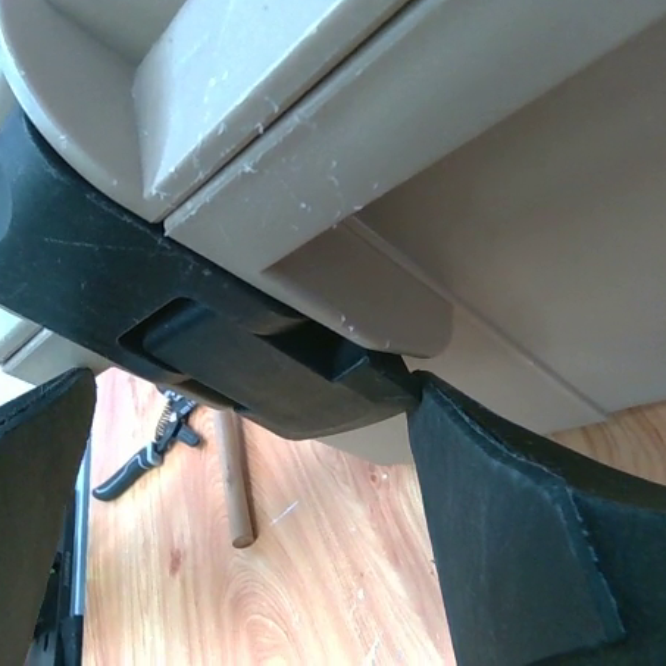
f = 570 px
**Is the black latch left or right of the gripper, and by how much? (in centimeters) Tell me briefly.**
About 3.2 centimeters left.

